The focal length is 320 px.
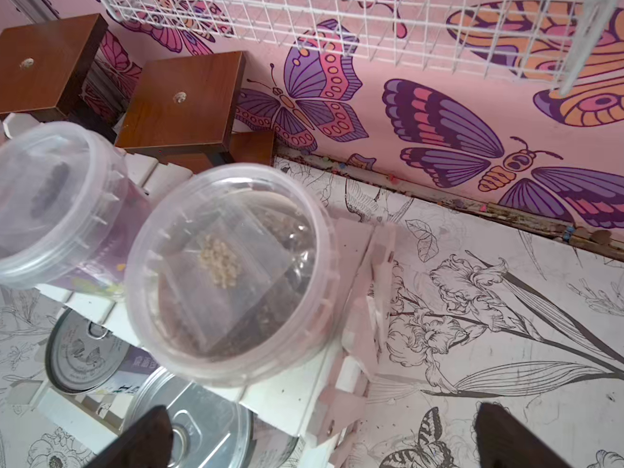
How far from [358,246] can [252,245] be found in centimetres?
7.3

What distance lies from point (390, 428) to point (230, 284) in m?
0.347

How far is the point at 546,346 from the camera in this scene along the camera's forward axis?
1.191 ft

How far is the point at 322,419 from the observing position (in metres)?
0.132

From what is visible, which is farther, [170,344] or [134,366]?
[134,366]

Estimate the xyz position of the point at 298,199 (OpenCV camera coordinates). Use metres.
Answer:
(-0.004, -0.011, 0.108)

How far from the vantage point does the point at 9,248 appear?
0.132 metres

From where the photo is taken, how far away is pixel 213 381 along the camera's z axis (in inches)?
3.60

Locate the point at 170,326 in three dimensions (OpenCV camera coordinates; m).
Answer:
(-0.044, 0.027, 0.101)

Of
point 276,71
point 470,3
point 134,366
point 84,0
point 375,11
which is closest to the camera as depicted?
point 134,366

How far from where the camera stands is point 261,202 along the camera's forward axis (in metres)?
0.114

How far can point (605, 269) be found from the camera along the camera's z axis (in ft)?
1.260

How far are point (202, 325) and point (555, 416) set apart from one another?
416mm

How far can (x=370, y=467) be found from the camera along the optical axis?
0.352 m

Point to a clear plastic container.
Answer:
(233, 275)

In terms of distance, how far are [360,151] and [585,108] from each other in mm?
285

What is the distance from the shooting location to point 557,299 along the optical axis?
38.1cm

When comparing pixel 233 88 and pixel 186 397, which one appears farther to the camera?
pixel 233 88
